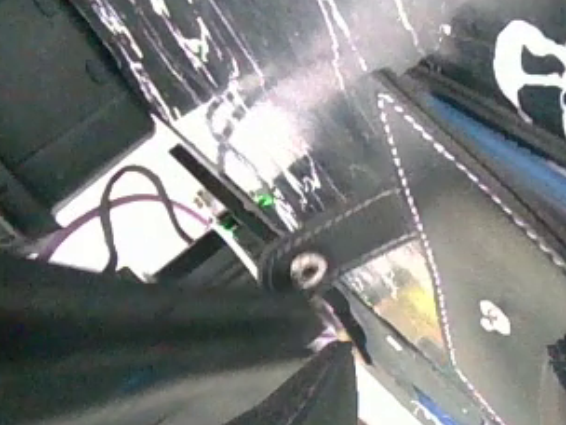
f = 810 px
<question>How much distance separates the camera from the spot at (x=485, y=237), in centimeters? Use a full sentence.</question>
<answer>The camera sees the spot at (x=485, y=237) at a depth of 13.6 centimeters.</answer>
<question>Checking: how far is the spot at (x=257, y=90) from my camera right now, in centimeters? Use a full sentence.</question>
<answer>In camera coordinates, the spot at (x=257, y=90) has a depth of 26.7 centimeters.</answer>
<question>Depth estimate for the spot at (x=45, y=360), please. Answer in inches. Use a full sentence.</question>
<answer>From the viewpoint of this photo, the spot at (x=45, y=360) is 6.4 inches away.</answer>
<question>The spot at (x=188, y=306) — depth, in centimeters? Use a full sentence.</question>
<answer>The spot at (x=188, y=306) has a depth from the camera of 18.2 centimeters.</answer>
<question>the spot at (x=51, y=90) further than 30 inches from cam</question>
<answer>No</answer>
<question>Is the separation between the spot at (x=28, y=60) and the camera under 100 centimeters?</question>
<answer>Yes</answer>
